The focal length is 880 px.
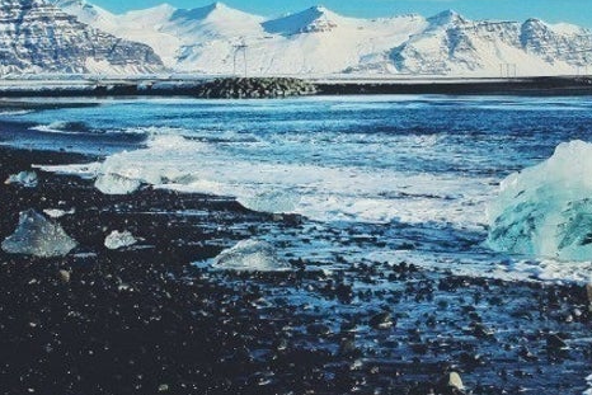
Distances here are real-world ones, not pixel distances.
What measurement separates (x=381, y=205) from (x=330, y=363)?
32.7 feet

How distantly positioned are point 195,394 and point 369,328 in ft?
7.97

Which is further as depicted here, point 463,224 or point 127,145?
point 127,145

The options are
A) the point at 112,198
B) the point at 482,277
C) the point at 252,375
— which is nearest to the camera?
the point at 252,375

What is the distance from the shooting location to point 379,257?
12996 millimetres

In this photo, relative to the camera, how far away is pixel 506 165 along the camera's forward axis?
26.0 m

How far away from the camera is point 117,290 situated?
11.2 m

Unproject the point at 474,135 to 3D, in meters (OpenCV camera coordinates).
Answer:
(8.27, -2.89, 40.14)

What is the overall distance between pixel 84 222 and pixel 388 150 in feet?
56.3

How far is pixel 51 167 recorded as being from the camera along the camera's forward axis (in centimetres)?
2647

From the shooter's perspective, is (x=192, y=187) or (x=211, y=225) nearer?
(x=211, y=225)

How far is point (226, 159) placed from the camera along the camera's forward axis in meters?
29.6

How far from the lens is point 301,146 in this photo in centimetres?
3457

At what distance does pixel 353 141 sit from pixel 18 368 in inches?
1142

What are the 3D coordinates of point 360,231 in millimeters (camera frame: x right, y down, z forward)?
(1114, 594, 15195)

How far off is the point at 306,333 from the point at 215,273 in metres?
3.15

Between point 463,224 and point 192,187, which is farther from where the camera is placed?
point 192,187

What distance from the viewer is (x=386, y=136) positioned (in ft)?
129

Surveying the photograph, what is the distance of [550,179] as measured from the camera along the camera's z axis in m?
13.4

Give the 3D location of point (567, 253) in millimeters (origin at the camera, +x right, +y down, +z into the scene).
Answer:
(3974, 825, 12589)

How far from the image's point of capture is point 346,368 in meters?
8.10

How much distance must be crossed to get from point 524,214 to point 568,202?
27.3 inches

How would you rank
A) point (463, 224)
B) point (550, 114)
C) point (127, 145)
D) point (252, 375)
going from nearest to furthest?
point (252, 375), point (463, 224), point (127, 145), point (550, 114)
